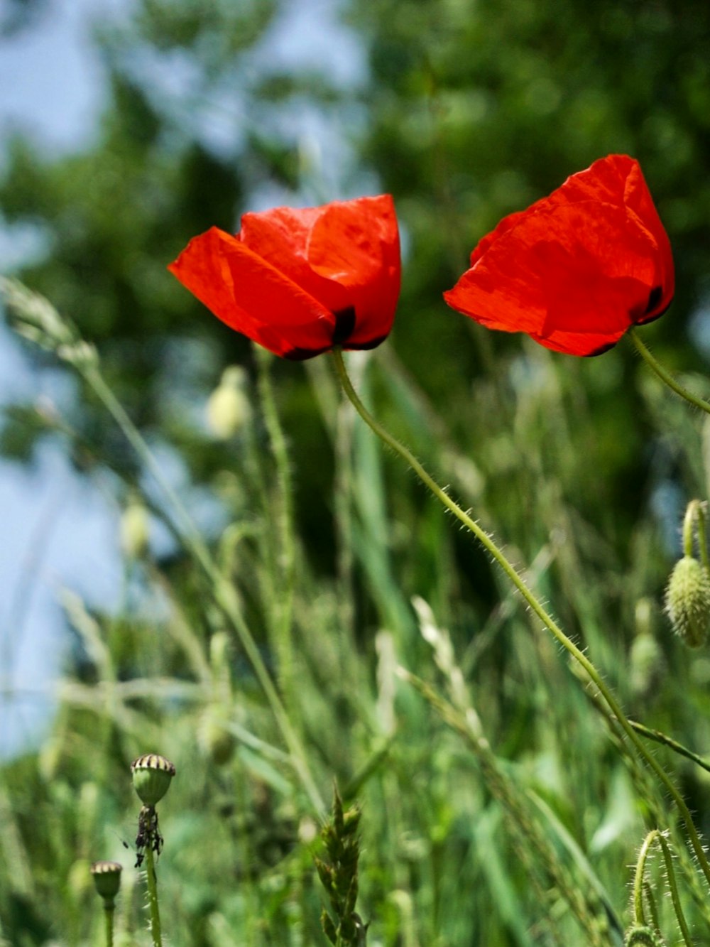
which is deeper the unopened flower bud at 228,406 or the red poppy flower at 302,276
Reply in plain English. The unopened flower bud.
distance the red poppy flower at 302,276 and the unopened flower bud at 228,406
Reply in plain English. Roughly 21.9 cm in a straight line.
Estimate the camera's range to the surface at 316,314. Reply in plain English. It's 41.9 cm away.
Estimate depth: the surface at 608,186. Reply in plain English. It's about 40.4 cm away.
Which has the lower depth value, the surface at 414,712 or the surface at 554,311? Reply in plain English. The surface at 554,311 is nearer the lens.
